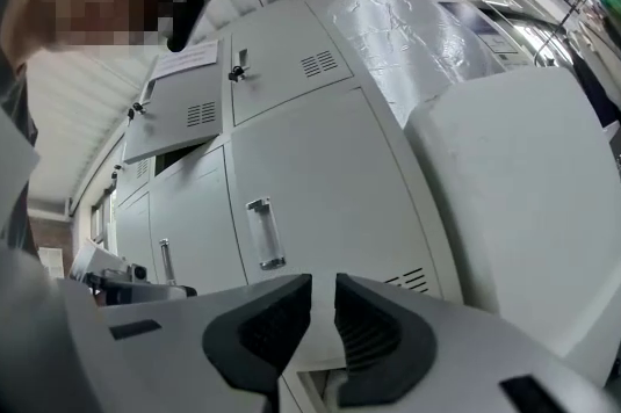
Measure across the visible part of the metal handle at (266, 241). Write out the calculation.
True size ≈ 11.2 cm
Endpoints: (255, 199), (274, 269)
Size in the image = √((274 - 255)² + (269 - 199)²) = 73 px
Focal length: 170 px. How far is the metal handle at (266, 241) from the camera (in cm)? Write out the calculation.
Depth = focal length · true size / size in the image = 170 · 11.2 / 73 = 26.1 cm
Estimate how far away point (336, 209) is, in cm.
25.3
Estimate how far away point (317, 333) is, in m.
0.214
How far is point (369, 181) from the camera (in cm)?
25.5
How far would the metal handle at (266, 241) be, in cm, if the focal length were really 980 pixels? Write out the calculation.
Depth = focal length · true size / size in the image = 980 · 11.2 / 73 = 150.4 cm
